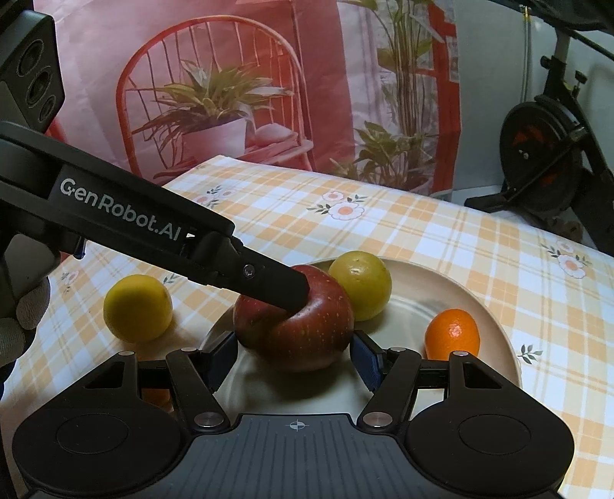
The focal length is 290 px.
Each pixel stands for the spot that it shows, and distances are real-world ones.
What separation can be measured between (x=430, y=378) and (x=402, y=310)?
11.1 centimetres

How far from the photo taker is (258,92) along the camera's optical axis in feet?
1.723

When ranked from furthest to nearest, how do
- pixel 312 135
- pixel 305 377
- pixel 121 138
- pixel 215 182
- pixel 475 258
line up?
pixel 312 135
pixel 121 138
pixel 215 182
pixel 475 258
pixel 305 377

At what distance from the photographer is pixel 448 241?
0.250 metres

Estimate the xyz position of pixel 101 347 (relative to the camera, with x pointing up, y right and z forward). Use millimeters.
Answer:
(-75, -182, 219)

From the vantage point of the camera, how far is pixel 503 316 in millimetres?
176

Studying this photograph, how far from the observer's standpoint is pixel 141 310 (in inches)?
7.53

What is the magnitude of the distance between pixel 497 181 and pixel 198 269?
1.594 metres

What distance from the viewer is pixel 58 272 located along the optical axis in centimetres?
33.8

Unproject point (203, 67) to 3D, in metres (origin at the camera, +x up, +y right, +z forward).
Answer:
(0.405, -0.183, 0.454)

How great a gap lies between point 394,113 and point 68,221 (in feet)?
2.559

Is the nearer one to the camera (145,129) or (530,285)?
(530,285)

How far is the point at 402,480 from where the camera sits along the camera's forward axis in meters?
0.038

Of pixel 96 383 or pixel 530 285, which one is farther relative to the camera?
pixel 530 285

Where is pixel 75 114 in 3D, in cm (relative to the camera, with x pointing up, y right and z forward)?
(32.1, -45.7, 40.3)

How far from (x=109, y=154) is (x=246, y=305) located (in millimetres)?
585

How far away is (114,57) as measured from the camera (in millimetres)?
366

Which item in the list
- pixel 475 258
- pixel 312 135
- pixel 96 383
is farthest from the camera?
pixel 312 135

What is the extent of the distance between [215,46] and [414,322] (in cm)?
59.3

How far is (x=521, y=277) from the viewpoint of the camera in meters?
0.197

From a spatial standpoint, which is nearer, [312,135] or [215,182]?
[215,182]

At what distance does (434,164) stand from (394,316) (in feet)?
2.527

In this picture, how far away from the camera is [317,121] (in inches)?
24.12
